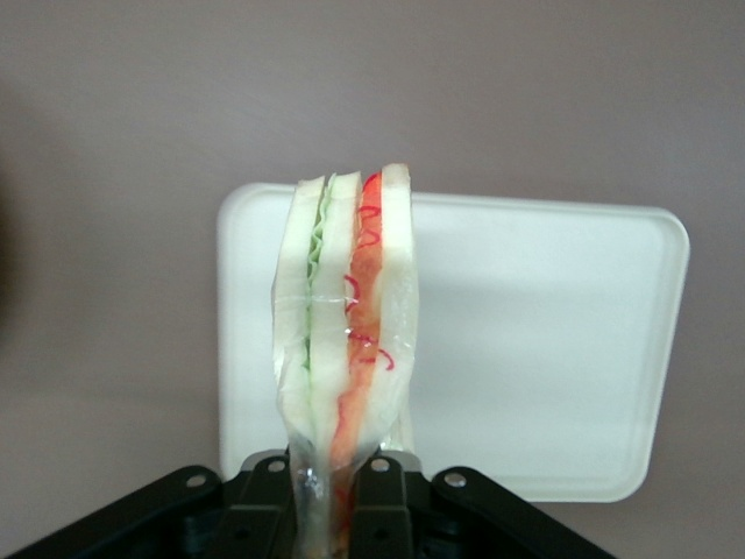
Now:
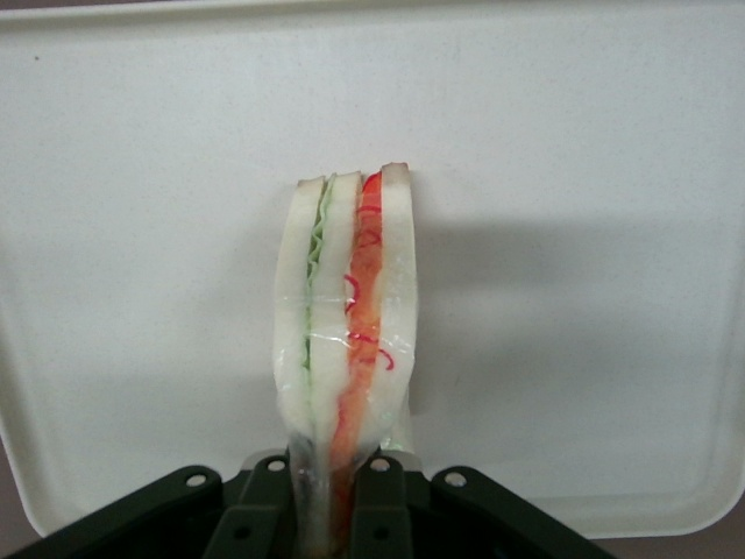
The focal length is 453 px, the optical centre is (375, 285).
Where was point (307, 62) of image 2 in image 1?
[440, 222]
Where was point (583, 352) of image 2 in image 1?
[565, 388]
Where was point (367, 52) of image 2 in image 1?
[471, 221]
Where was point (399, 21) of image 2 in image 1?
[489, 208]
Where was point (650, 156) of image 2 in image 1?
[606, 287]
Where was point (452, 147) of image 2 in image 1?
[507, 272]
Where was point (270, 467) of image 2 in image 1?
on the gripper
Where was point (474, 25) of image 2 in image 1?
[525, 214]
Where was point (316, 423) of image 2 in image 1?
moved
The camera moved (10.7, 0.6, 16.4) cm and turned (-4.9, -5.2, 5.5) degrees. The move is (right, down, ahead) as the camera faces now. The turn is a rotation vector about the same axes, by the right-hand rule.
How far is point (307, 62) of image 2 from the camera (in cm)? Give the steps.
Match in image 1: (440, 222)
Lens distortion: small
With the camera's turn undone = (440, 222) rotated by (4.9, 5.2, -5.5) degrees = (476, 172)
Shift in x = 476 - 307 = 169 px
Pixels from centre = 476 - 375 = 101 px
Depth = (focal length * move right - pixels from centre * move ahead) / shift = (453 * 10.7 - 101 * 16.4) / 169 = (4847.1 - 1656.4) / 169 = 3190.7 / 169 = 18.9 cm
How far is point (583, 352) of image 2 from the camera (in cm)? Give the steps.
Match in image 1: (565, 388)
Lens distortion: small
With the camera's turn undone = (565, 388) rotated by (4.9, 5.2, -5.5) degrees = (620, 330)
Shift in x = 620 - 583 = 37 px
Pixels from centre = 620 - 375 = 245 px
Depth = (focal length * move right - pixels from centre * move ahead) / shift = (453 * 10.7 - 245 * 16.4) / 37 = (4847.1 - 4018) / 37 = 829.1 / 37 = 22.4 cm
